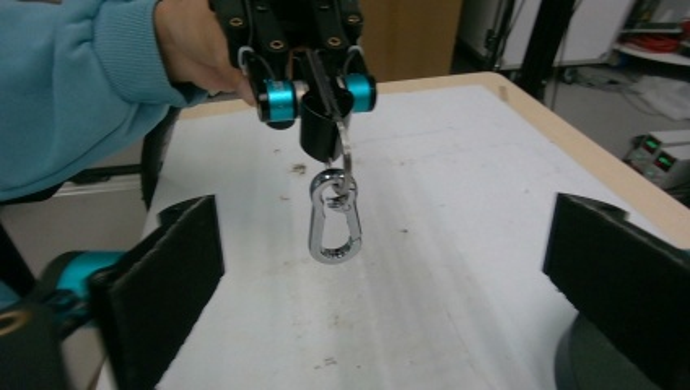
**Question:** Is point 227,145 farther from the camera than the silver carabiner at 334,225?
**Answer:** Yes

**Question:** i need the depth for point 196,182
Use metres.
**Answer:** That's 0.420 metres.

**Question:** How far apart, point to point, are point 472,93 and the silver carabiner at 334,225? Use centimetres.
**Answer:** ~37.4 centimetres

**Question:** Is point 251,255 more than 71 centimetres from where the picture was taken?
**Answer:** No

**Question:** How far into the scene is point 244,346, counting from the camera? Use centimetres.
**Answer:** Roughly 26.5 centimetres.

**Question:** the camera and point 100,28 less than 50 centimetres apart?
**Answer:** Yes

